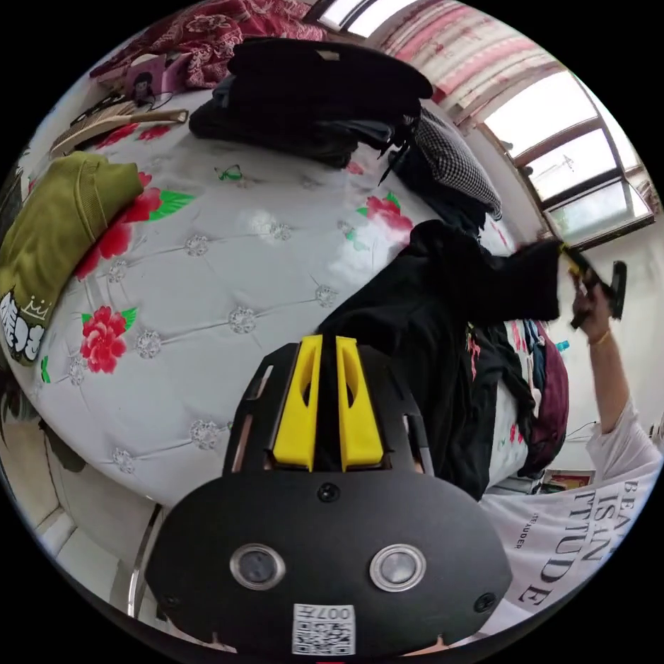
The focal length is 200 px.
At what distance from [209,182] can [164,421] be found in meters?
0.336

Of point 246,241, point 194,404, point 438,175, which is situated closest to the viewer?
point 194,404

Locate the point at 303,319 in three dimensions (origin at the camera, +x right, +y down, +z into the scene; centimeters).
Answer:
(-3.6, -1.5, 24.6)

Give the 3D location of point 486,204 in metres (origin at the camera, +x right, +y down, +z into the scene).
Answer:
(0.502, -0.421, 0.452)

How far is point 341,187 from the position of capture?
1.105 feet

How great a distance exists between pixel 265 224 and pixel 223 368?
0.201m

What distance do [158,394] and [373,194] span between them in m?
0.510

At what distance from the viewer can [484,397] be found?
37.5cm

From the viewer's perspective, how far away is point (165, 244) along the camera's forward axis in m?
0.186

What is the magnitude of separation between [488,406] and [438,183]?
60.1cm

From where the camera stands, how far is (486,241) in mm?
697

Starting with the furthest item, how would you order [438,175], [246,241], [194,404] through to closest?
[438,175]
[246,241]
[194,404]

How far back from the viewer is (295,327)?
0.787 feet

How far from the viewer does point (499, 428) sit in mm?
399

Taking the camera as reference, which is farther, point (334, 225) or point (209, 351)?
point (334, 225)

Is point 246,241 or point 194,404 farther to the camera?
point 246,241

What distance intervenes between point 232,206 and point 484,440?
0.689 metres

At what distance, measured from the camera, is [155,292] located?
17.4 cm

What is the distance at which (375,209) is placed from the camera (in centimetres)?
36.3

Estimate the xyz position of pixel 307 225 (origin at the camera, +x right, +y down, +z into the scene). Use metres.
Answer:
(-0.037, -0.164, 0.281)

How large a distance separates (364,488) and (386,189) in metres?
0.545

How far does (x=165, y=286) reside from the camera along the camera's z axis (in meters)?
0.180
